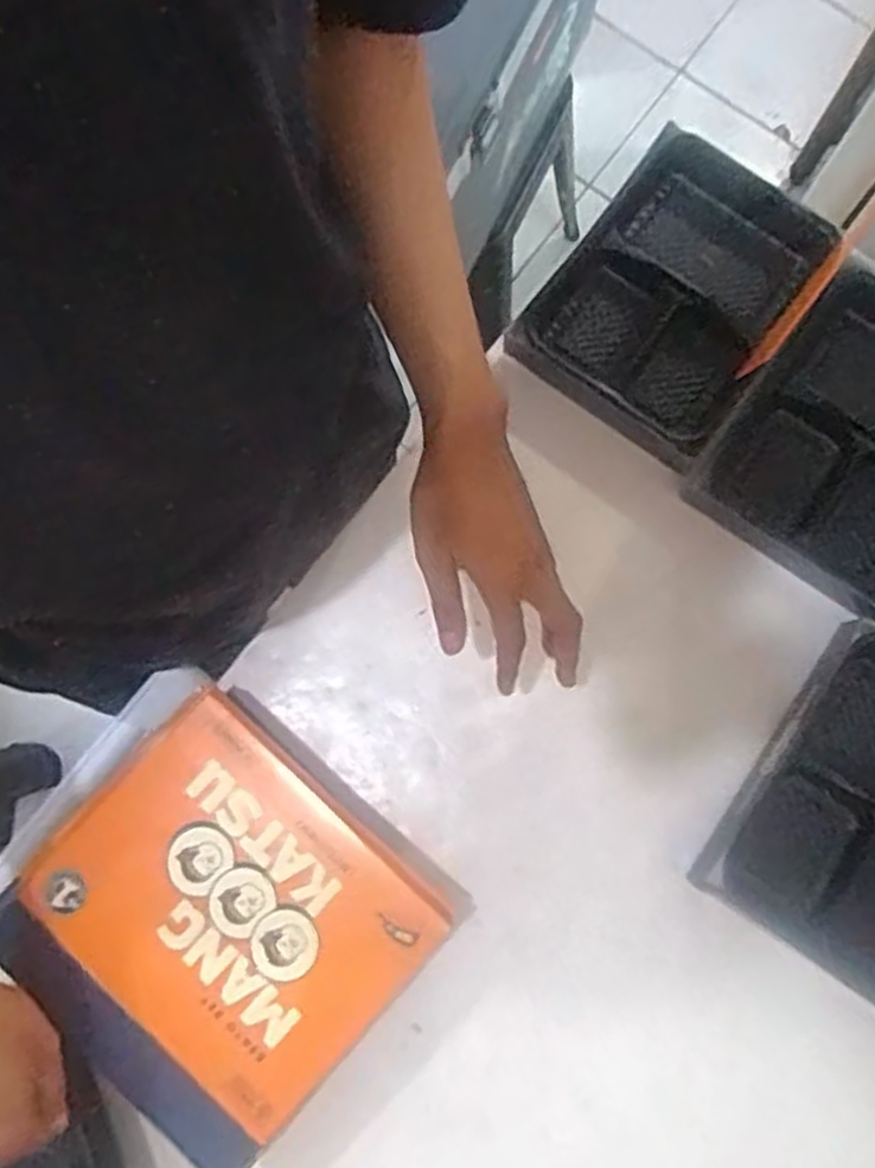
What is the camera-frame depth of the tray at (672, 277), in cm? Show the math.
Opposite edges: (757, 175), (593, 414)
Actual span across the view ~ 22.7 cm
Apparent span = sqrt((757 - 593)**2 + (414 - 175)**2) = 290 px
Focal length ~ 880 px
Distance from the camera = focal length * actual span / apparent span = 880 * 22.7 / 290 = 68.9 cm
